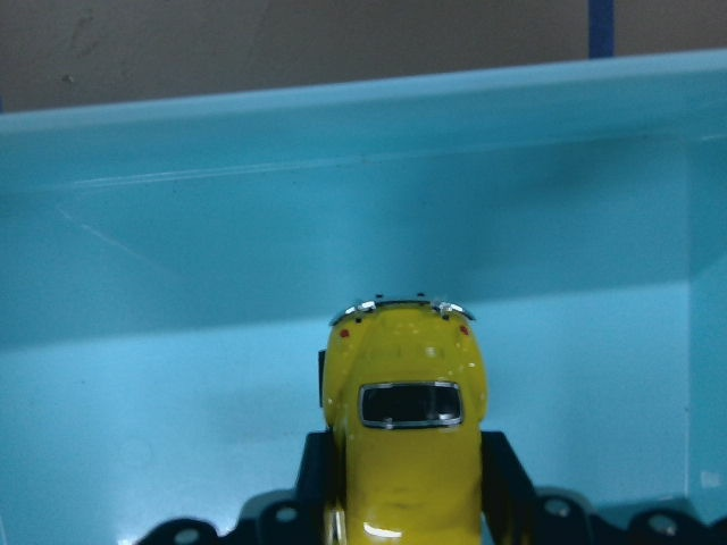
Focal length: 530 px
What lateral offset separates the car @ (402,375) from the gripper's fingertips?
Left: 0.2 cm
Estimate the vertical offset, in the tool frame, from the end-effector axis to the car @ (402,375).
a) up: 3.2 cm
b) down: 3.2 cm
a) up: 3.2 cm
